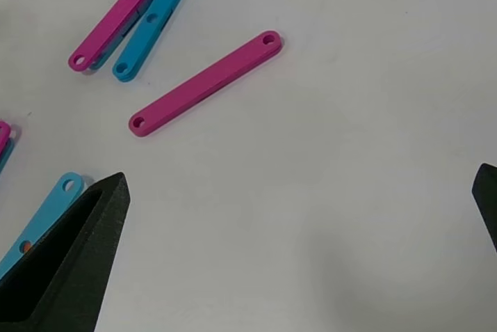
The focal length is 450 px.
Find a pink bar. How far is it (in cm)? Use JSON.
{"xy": [237, 64], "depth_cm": 32.6}
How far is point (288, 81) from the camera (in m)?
0.322
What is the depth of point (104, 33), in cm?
36.3
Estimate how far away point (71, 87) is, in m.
0.367
